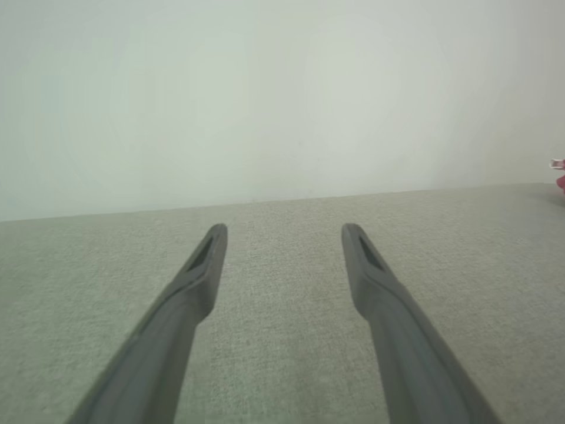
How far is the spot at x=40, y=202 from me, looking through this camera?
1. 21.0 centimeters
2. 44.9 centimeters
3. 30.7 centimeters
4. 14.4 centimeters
2
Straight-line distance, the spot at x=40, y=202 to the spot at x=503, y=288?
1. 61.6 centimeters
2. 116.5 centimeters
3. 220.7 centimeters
1
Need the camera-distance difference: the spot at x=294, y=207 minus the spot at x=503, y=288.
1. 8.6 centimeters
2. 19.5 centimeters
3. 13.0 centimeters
3
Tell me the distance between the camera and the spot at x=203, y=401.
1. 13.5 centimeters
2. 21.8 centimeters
1
